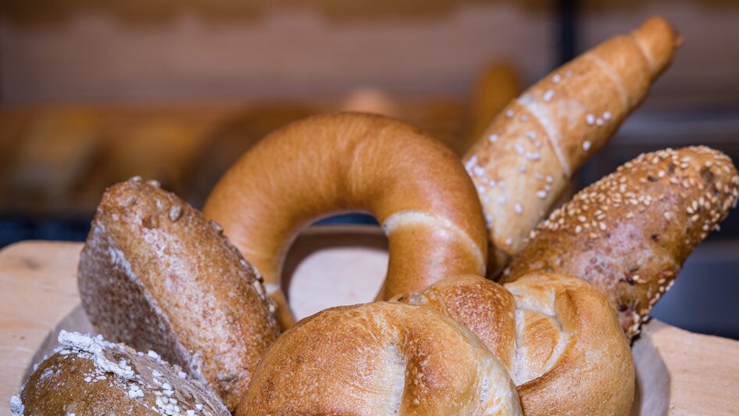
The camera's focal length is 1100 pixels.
What's the range from the camera to the dark rye roll at [175, 288], in centimetres? Digits only.
48.6
How far off is point [271, 189] from whoever took this picture, in centimetres? Digits only.
57.0
Would point [668, 238] be more than 100 centimeters from the camera in this shot? Yes or no?
No
what's the real distance point [447, 249] to the dark rye roll at [175, 288]
[centimetres] Digits only.
12.9
